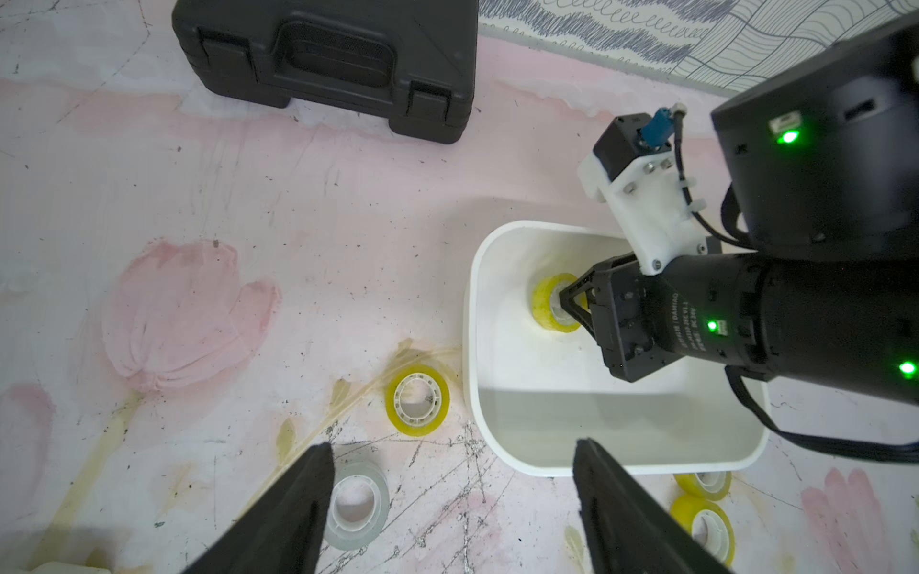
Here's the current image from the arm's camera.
Q1. Counting objects from the left edge of the photo, would the yellow roll located at (409, 425) be counted before the yellowish roll located at (697, 513)? Answer in JSON.
A1. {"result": "yes"}

Q2. Suppose the yellow roll located at (409, 425) gets packed so it sits right over the yellowish roll located at (697, 513). In the photo, does the yellow roll located at (409, 425) move left or right? Answer in JSON.
A2. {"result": "right"}

